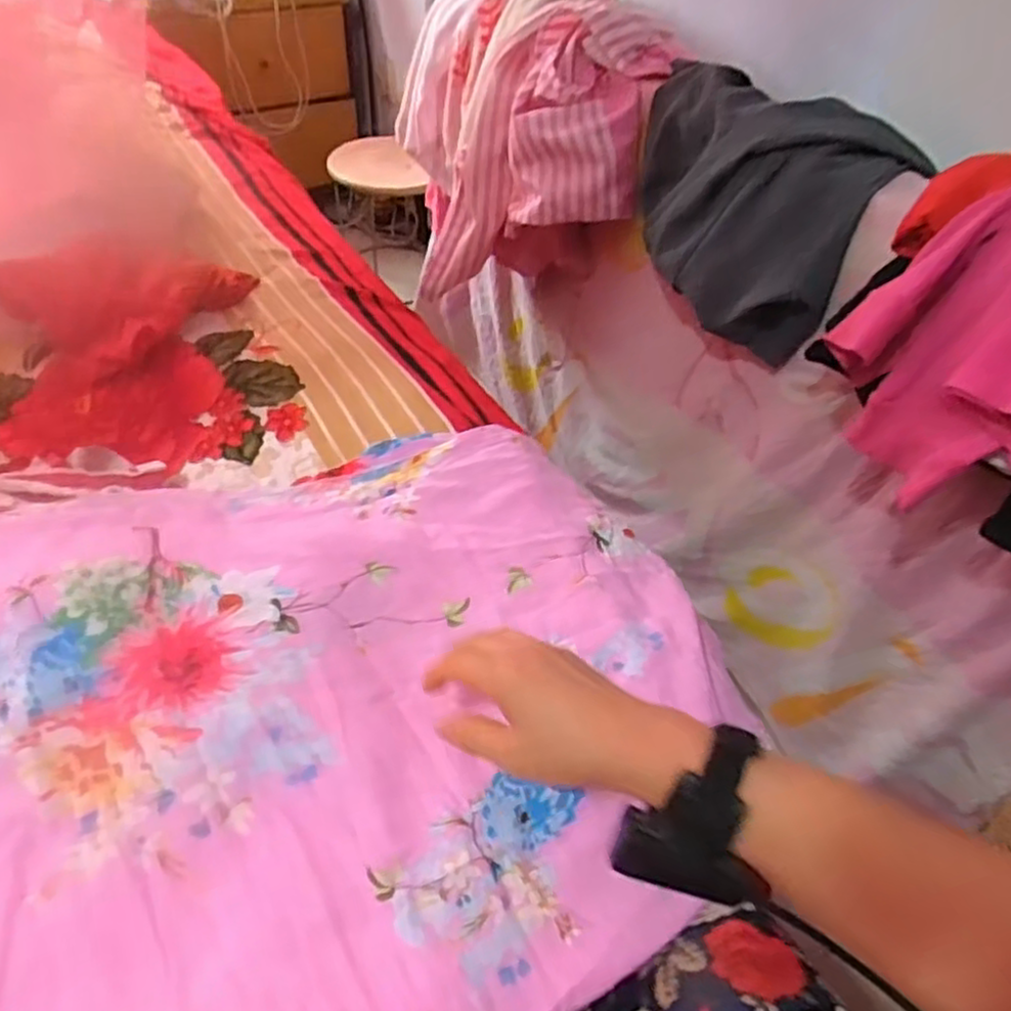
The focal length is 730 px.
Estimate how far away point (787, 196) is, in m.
0.699
